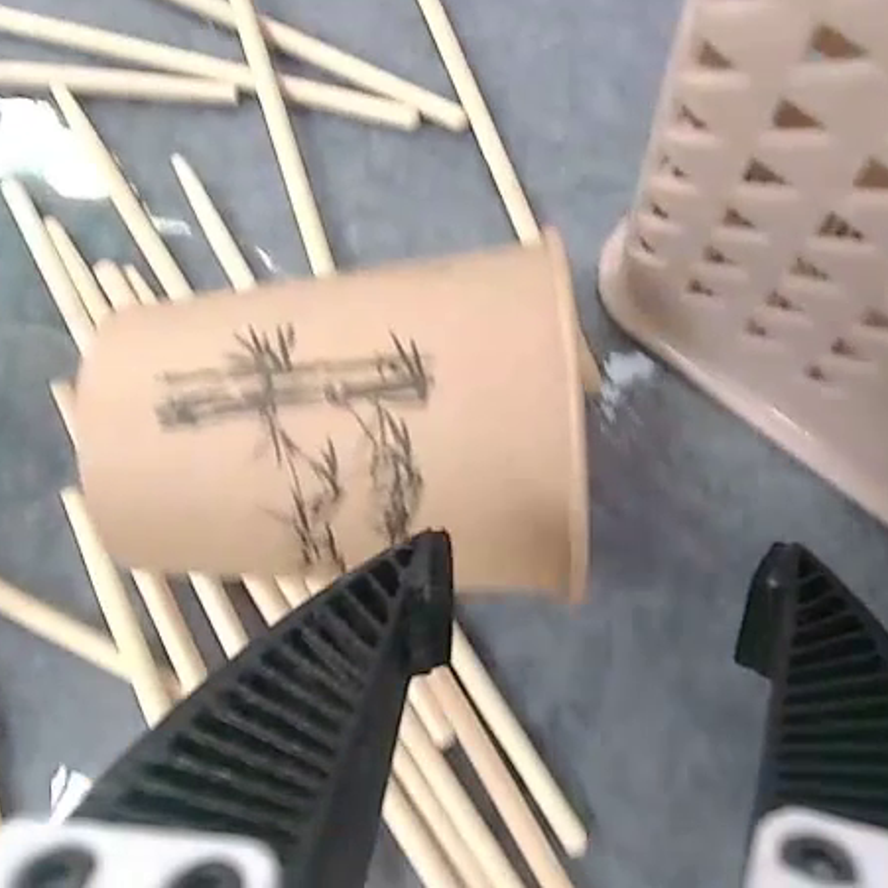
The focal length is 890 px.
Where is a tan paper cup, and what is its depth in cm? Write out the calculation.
Position in the image: (294, 426)
Edges: (78, 444), (582, 415)
Apparent size = √((582 - 78)² + (444 - 415)²) = 505 px
Actual size ≈ 8.7 cm
Depth = focal length · actual size / apparent size = 890 · 8.7 / 505 = 15.3 cm
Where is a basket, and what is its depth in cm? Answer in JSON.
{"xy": [875, 243], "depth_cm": 14.1}
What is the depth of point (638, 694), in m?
0.204
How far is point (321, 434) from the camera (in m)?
0.151
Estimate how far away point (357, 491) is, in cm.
15.1
